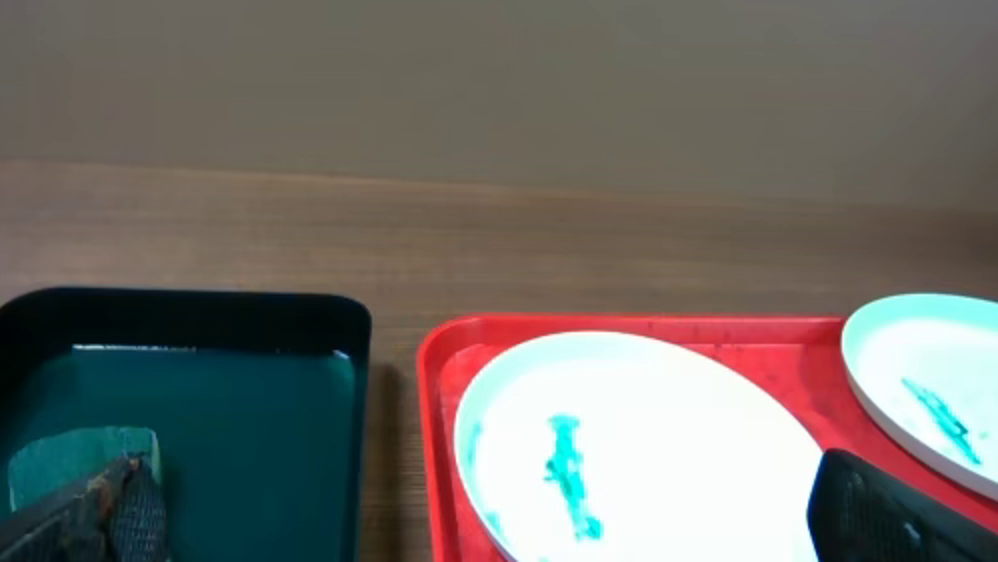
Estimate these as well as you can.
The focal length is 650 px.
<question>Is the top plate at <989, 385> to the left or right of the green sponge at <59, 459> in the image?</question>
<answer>Right.</answer>
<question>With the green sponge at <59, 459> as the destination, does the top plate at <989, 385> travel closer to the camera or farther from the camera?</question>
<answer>Closer.</answer>
